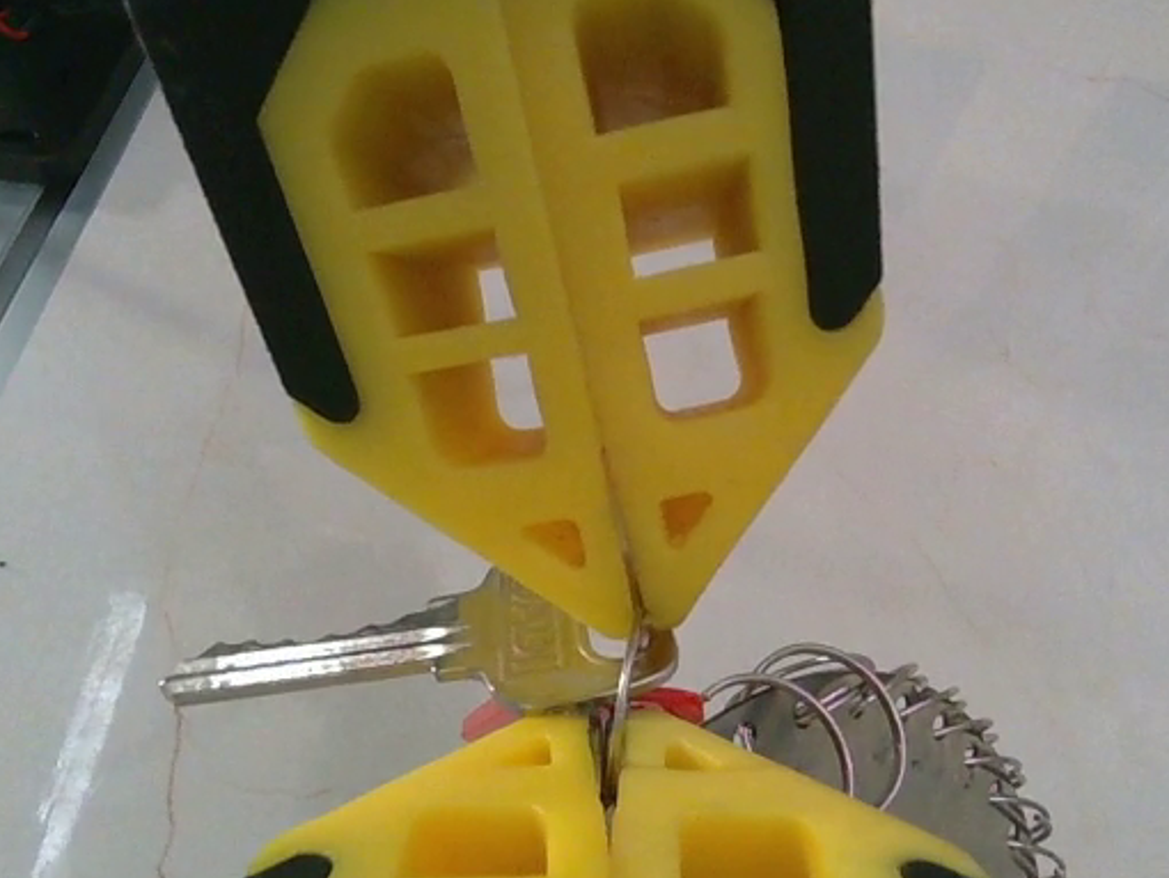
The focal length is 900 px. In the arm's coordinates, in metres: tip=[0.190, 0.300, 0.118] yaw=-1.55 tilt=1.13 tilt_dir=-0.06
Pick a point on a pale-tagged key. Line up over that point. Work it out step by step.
Pale-tagged key: pixel (500, 636)
Where the gripper would land: (613, 757)
Error right in the image ~ -0.013 m
Error up in the image ~ 0.009 m
Image right, in the arm's axes = (cos(yaw), sin(yaw)) = (cos(-1.55), sin(-1.55)) = (0.021, -1.000)
Image up, in the arm's axes = (-sin(yaw), cos(yaw)) = (1.000, 0.021)
Move = error right * image right + error up * image up = -0.013 * (0.021, -1.000) + 0.009 * (1.000, 0.021) = (0.009, 0.013) m
New position = tip + move = (0.190, 0.300) + (0.009, 0.013) = (0.199, 0.313) m
Distance to move = sqrt(0.009**2 + 0.013**2) = 0.016 m
Lined up before the move (within 0.02 m)? 0.016 < 0.02, so yes
